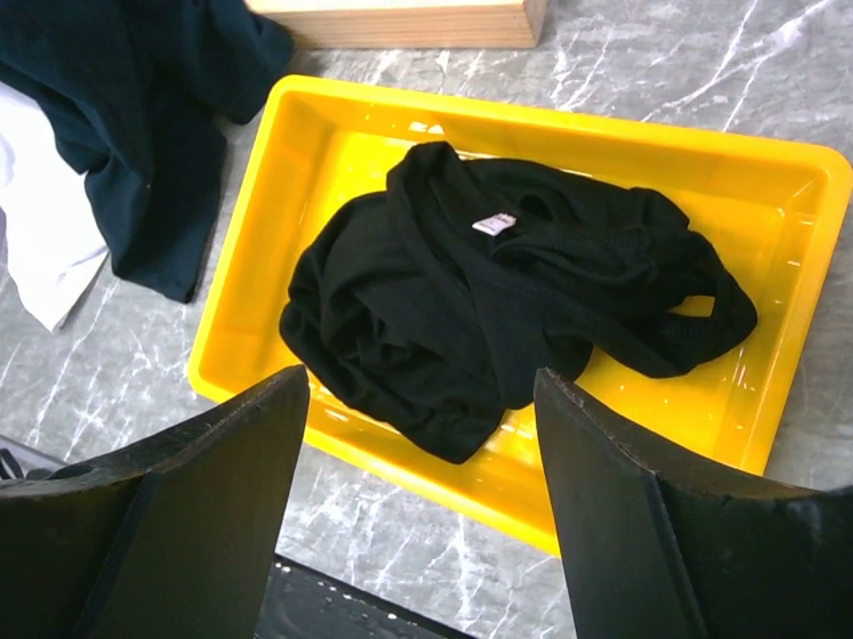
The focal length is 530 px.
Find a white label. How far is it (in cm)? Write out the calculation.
Pixel: (493, 224)
Edge pixels: (479, 231), (514, 218)
Size in the image = √((514 − 479)² + (231 − 218)²) = 37 px
Actual size ≈ 2.3 cm
Distance from the camera = focal length × actual size / size in the image = 530 × 2.3 / 37 = 32.9 cm
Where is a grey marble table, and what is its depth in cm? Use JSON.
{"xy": [665, 52], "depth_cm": 35.2}
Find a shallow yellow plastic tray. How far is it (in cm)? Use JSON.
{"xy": [401, 104], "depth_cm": 35.0}
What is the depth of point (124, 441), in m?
0.49
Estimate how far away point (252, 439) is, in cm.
10.6
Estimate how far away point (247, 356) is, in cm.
42.5
